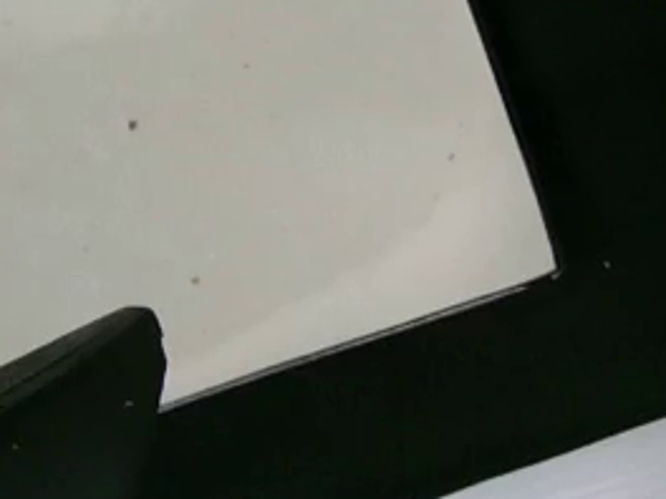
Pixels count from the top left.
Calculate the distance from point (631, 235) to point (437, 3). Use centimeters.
~9.0 centimeters

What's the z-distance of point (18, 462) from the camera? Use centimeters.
Maybe 11.4 centimeters.

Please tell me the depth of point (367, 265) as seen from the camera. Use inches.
Depth: 12.0 inches.

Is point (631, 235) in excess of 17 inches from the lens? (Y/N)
N.

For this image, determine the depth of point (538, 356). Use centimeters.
Estimated at 30.5 centimeters.

